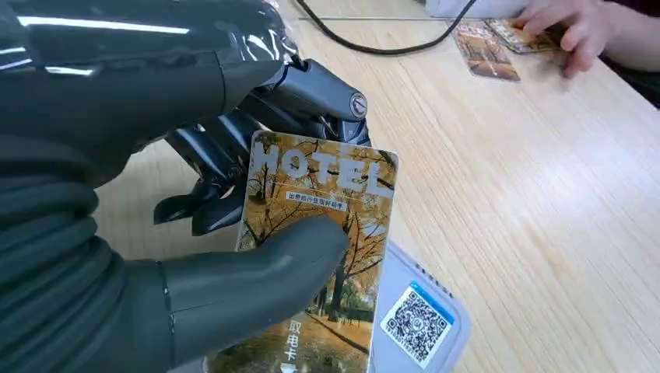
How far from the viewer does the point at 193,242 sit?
15.9 centimetres

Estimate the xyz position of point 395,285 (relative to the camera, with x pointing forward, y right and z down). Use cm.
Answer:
(13.0, 2.3, 3.8)

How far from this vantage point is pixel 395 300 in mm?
127

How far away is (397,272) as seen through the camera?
0.439 ft

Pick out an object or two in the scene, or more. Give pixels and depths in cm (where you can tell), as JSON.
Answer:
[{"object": "white sensor", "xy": [416, 318], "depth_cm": 12.4}, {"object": "hotel card", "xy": [361, 239]}]

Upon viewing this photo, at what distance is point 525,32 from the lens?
1.190 feet

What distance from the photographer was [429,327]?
123 millimetres

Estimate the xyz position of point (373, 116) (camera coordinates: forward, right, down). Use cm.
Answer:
(23.2, 2.7, -5.0)

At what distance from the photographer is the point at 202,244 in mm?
160

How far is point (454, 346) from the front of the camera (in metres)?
0.121

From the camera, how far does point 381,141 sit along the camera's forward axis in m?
0.219
